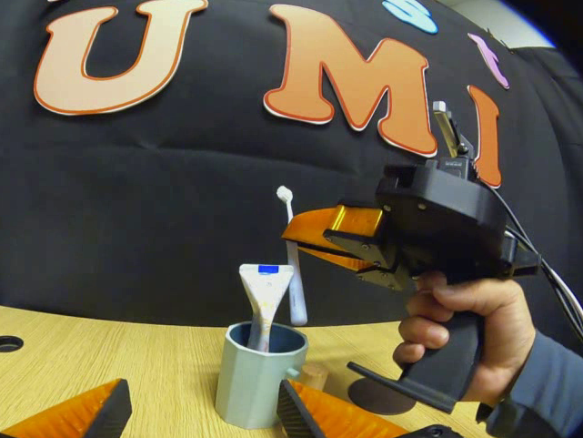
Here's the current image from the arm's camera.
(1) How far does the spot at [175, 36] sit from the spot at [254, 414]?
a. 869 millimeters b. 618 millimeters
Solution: b. 618 millimeters
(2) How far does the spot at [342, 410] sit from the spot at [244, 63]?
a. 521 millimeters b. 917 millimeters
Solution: a. 521 millimeters
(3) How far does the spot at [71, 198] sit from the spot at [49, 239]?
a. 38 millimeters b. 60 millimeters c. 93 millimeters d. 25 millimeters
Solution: c. 93 millimeters
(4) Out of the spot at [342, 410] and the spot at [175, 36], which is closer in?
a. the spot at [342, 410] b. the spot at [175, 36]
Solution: a. the spot at [342, 410]
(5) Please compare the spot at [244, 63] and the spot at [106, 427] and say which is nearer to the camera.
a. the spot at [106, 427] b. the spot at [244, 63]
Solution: a. the spot at [106, 427]
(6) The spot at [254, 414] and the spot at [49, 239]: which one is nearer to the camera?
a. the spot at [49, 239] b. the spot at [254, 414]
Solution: b. the spot at [254, 414]
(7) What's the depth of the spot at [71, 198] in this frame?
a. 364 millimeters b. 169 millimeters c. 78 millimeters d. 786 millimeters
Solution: a. 364 millimeters
